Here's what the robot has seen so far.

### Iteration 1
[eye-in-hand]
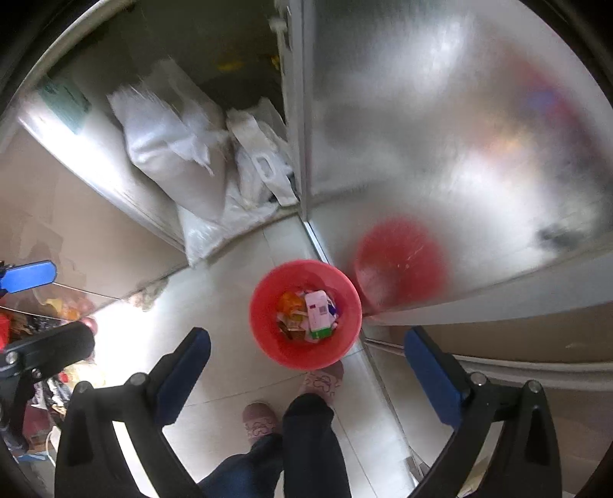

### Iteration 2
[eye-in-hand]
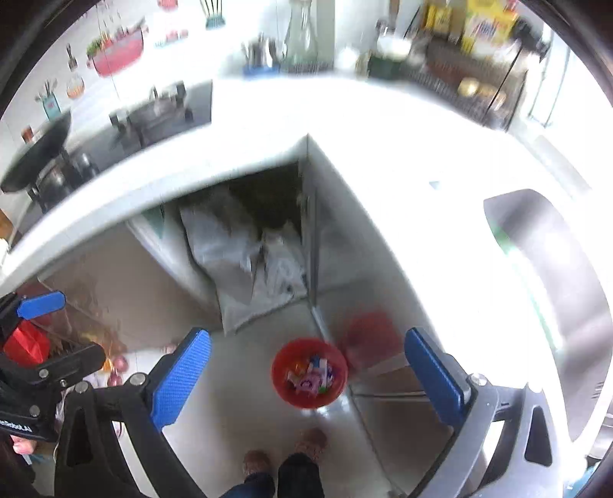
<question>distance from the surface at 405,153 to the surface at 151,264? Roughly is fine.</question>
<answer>0.53 m</answer>
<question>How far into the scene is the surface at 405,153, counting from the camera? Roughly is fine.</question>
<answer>0.26 m</answer>
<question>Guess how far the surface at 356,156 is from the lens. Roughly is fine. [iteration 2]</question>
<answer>0.25 m</answer>
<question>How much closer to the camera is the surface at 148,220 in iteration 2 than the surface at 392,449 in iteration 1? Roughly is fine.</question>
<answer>0.14 m</answer>
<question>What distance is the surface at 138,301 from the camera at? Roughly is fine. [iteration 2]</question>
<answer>0.52 m</answer>
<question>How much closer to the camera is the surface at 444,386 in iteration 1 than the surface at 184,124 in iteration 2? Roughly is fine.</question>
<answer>0.25 m</answer>
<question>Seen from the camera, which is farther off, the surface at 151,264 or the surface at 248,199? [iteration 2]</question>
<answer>the surface at 248,199</answer>
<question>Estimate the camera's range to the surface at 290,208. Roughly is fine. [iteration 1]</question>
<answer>0.65 m</answer>
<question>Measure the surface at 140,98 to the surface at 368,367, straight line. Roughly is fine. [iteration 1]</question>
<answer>0.84 m</answer>
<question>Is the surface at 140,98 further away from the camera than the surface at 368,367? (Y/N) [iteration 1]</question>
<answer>N</answer>
